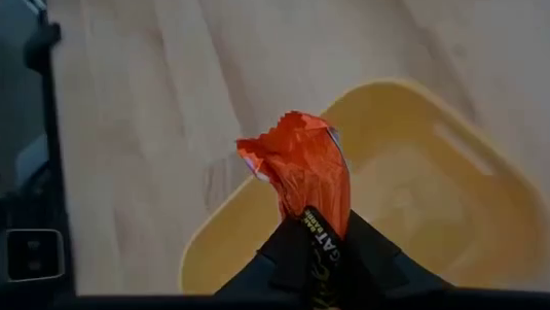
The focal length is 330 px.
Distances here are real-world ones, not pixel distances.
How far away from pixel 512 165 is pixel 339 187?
12.9 cm

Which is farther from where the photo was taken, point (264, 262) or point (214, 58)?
point (214, 58)

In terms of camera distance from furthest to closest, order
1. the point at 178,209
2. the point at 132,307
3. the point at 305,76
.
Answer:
the point at 178,209 > the point at 305,76 > the point at 132,307

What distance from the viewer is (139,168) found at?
28.4 cm

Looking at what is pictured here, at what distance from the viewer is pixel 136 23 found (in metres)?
0.331

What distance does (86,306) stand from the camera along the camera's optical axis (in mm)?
35

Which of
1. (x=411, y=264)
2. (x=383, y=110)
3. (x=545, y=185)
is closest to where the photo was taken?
(x=411, y=264)

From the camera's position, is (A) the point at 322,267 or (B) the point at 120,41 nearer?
(A) the point at 322,267

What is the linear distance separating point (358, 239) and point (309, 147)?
2.9 centimetres

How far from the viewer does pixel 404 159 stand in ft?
0.627

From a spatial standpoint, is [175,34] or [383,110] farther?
[175,34]

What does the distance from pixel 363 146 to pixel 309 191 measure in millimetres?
120

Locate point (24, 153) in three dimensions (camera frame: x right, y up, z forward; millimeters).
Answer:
(-274, 1, 367)

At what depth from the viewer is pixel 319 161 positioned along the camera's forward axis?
0.093 m

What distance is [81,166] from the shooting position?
31.9 cm

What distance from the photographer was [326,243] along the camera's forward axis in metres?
0.082

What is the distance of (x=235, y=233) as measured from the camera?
193 millimetres

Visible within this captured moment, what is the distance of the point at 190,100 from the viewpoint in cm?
27.6

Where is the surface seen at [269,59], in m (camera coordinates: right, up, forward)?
(-0.004, 0.071, 0.251)

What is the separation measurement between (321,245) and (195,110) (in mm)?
211

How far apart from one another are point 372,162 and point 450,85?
0.202ft

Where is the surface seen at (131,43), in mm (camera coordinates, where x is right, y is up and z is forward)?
(-139, 108, 328)

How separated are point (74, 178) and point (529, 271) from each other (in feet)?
1.165
